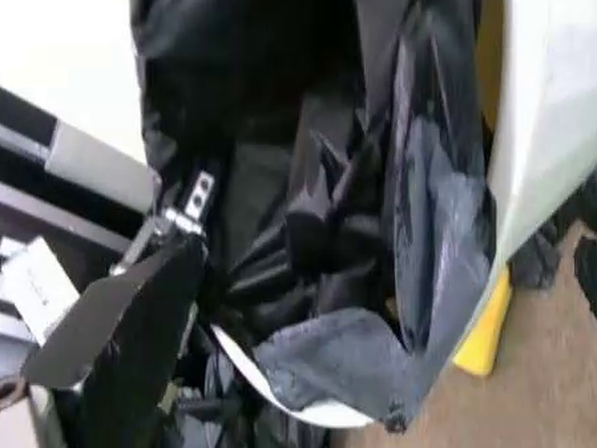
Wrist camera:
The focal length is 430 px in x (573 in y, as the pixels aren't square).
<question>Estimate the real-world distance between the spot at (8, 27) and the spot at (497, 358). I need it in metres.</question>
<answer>Estimated: 0.664 m.</answer>
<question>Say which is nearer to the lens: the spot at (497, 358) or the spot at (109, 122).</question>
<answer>The nearer one is the spot at (497, 358).</answer>
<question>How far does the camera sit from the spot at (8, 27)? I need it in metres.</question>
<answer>Somewhere near 0.561 m.</answer>
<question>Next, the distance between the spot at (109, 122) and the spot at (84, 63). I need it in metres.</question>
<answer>My estimate is 0.086 m.</answer>
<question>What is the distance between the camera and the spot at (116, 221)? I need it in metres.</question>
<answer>The camera is 1.143 m from the spot at (116, 221).</answer>
